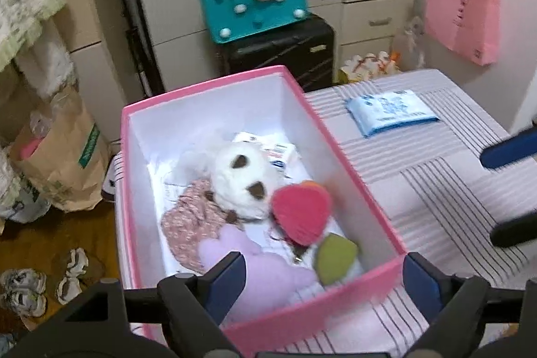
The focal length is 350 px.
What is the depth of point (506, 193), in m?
0.43
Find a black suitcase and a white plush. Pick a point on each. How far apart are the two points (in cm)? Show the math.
Black suitcase: pixel (302, 47), depth: about 98.8 cm
White plush: pixel (236, 187), depth: about 34.5 cm
Gap in the image plane: about 40.2 cm
Depth gap = 98.8 - 34.5 = 64.3 cm
Total distance = sqrt(gap in the image plane^2 + depth gap^2) = sqrt(40.2^2 + 64.3^2) = 75.8 cm
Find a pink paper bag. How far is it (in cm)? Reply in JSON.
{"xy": [462, 5], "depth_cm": 98.3}
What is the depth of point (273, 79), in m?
0.42
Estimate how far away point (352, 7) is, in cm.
121.4
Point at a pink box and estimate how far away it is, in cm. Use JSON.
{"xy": [261, 101], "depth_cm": 44.0}
